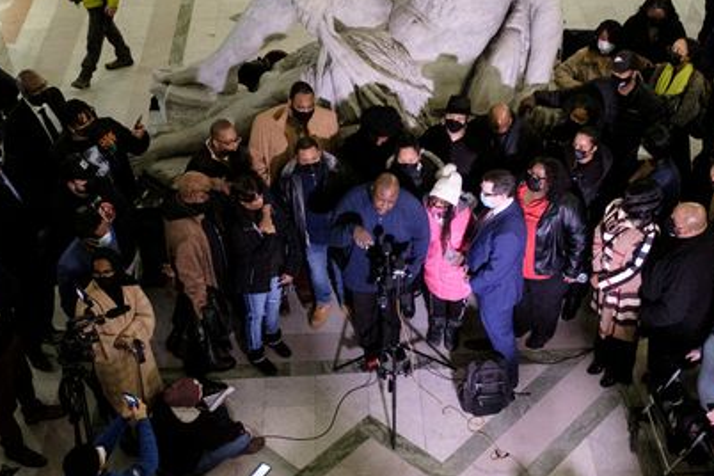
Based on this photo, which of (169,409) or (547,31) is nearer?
(169,409)

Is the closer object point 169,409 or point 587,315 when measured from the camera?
point 169,409

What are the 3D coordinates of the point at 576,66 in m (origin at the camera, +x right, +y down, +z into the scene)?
(1.49, -1.16, 7.15)

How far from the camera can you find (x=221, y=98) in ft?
24.7

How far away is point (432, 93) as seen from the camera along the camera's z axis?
689 cm

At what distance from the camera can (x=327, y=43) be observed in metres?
6.68

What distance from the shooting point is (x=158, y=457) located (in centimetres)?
555

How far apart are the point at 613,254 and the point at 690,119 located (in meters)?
1.68

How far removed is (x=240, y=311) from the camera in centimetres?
629

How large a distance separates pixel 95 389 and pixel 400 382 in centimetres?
177

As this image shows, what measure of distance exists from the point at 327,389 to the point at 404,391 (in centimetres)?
45

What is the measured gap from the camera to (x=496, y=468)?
5.82m

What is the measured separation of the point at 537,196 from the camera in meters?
5.59

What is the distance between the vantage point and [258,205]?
5.65 metres

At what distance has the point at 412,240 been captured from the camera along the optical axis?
573 centimetres

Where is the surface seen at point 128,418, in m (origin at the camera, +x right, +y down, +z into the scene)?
(-1.07, 0.85, 5.04)

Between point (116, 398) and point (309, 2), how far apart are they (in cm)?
262

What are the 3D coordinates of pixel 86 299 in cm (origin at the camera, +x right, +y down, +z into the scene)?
(-131, 30, 519)

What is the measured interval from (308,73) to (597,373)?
2670 millimetres

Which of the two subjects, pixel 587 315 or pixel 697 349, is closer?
pixel 697 349

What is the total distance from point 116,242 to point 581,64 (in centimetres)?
330
